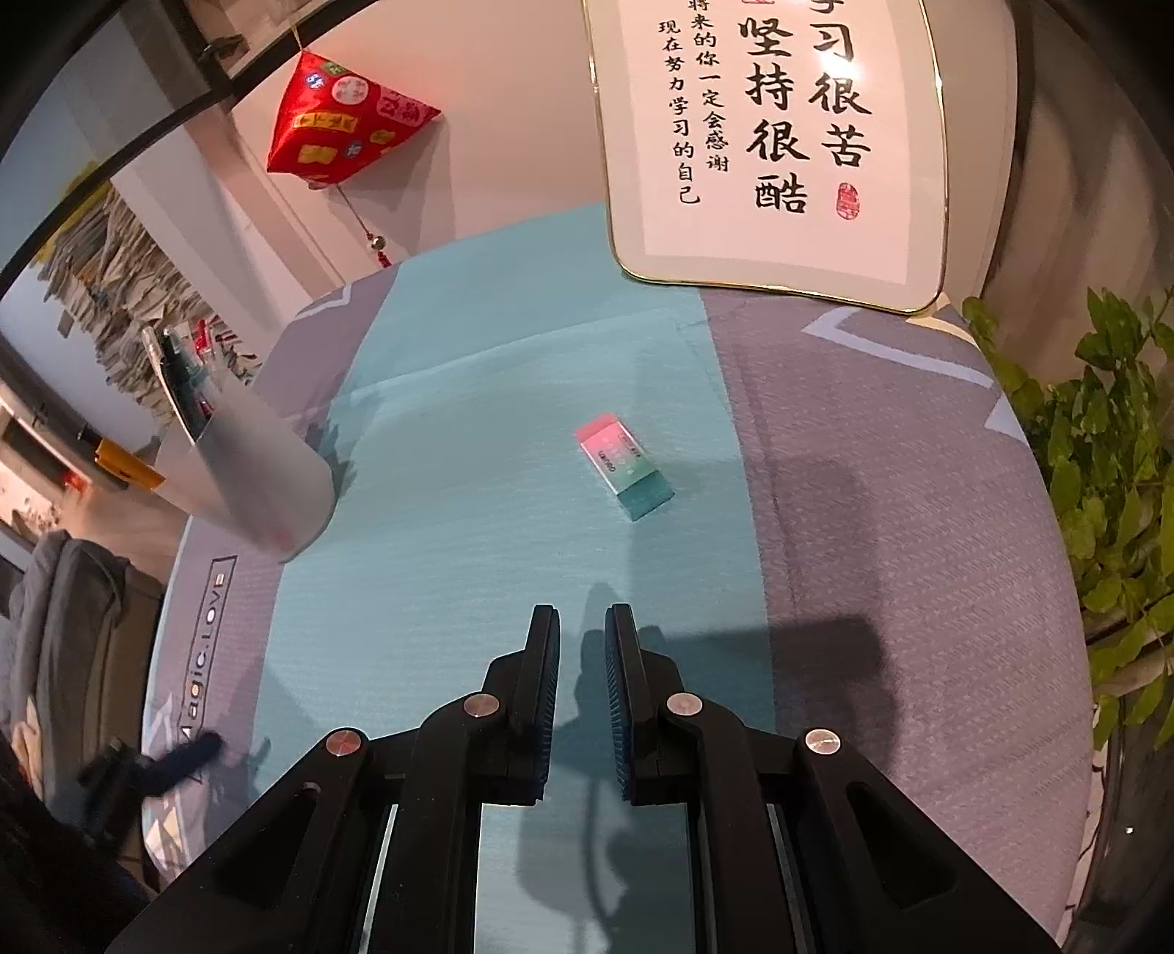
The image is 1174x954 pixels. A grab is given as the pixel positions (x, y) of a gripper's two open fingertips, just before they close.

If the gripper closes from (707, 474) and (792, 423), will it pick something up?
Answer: No

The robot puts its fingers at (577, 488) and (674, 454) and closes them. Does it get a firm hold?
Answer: Yes

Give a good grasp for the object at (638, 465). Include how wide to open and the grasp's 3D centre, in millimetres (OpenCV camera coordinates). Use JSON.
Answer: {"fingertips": [[577, 492], [660, 438]], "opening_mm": 42, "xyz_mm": [15, -15, 189]}

